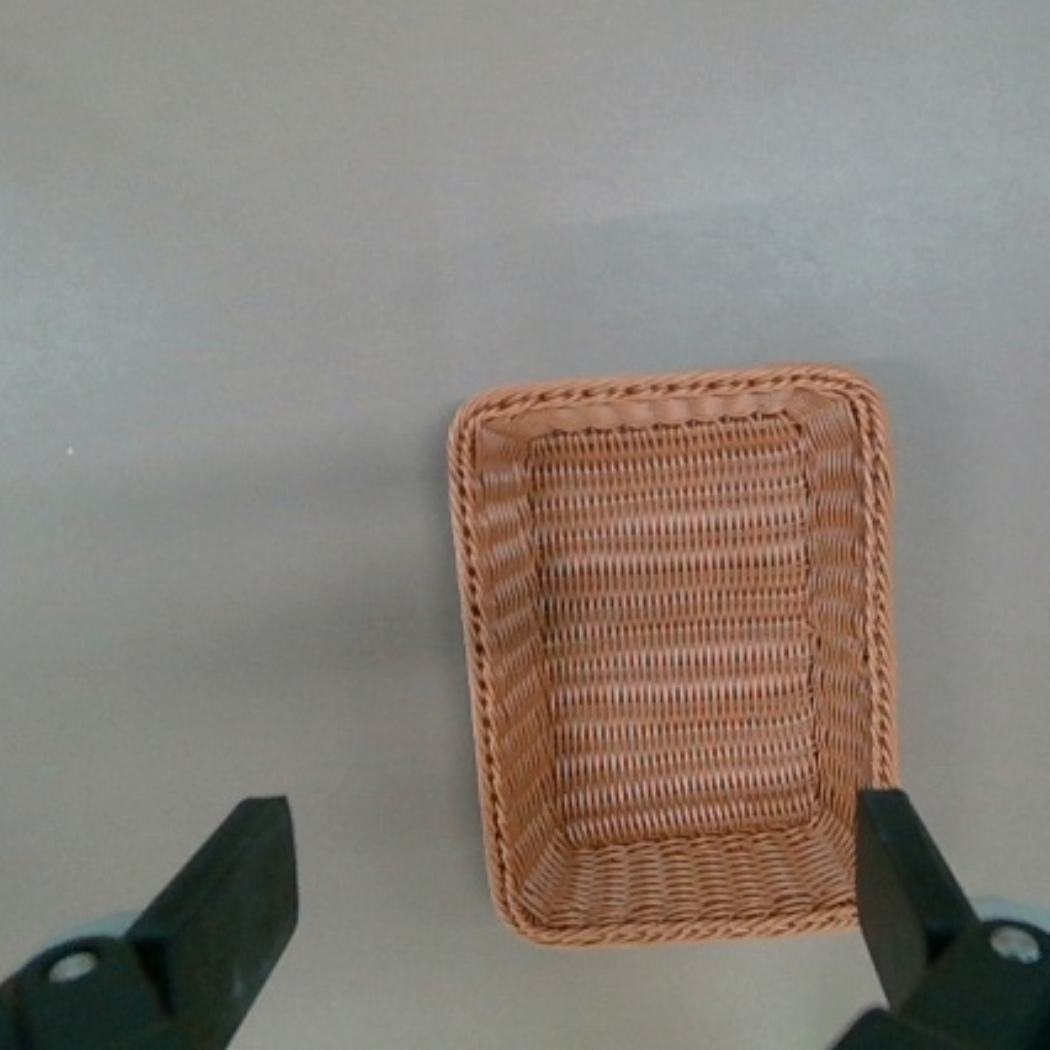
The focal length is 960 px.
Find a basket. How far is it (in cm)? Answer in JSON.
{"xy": [674, 538], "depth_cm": 59.3}
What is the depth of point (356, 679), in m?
0.62
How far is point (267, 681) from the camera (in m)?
0.62
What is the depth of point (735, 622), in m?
0.60
